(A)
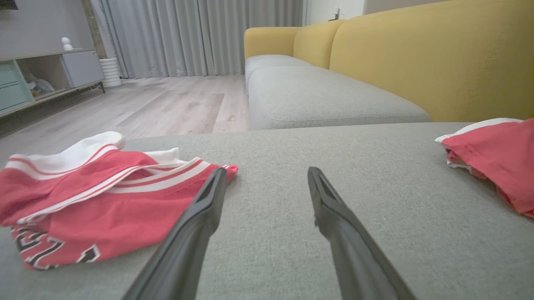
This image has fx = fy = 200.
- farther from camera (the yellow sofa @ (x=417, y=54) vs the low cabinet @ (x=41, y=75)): the low cabinet
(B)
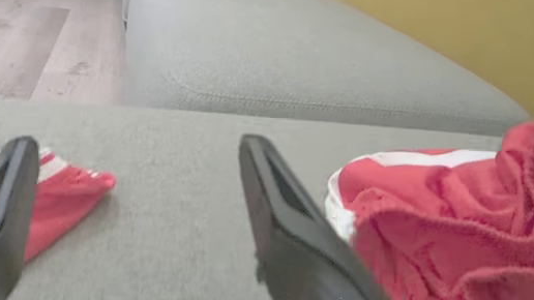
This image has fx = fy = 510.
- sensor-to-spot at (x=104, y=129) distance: 40.7 centimetres
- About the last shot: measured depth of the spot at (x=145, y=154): 38.0 centimetres
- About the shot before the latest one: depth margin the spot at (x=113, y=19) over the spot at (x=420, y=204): 267.9 centimetres
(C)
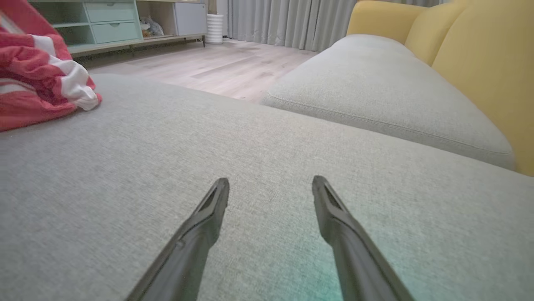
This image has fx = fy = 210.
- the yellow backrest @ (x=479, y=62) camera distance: 65.7 centimetres
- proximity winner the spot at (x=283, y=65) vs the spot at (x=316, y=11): the spot at (x=283, y=65)
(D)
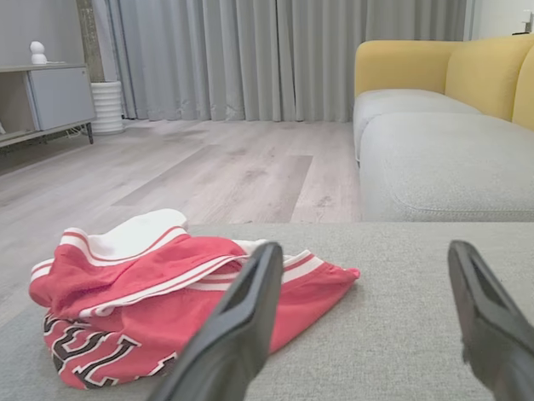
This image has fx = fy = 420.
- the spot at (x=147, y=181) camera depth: 215.2 centimetres
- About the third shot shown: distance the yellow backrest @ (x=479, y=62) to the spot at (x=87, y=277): 106.5 centimetres
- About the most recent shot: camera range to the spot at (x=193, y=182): 208.9 centimetres
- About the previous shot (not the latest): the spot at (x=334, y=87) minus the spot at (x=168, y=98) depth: 19.0 centimetres
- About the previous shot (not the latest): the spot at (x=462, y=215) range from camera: 15.1 centimetres
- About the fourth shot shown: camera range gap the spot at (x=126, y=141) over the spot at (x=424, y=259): 274.1 centimetres
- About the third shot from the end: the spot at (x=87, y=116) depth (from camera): 42.4 centimetres
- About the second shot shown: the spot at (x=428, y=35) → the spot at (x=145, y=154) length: 91.9 centimetres
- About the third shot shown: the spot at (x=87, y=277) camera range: 10.1 centimetres
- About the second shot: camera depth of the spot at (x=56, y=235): 26.7 centimetres
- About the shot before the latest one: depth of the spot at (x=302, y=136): 23.5 centimetres
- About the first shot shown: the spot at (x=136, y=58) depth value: 318.7 centimetres
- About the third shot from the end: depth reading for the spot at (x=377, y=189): 32.8 centimetres
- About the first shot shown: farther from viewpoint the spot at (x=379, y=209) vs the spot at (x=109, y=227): the spot at (x=379, y=209)
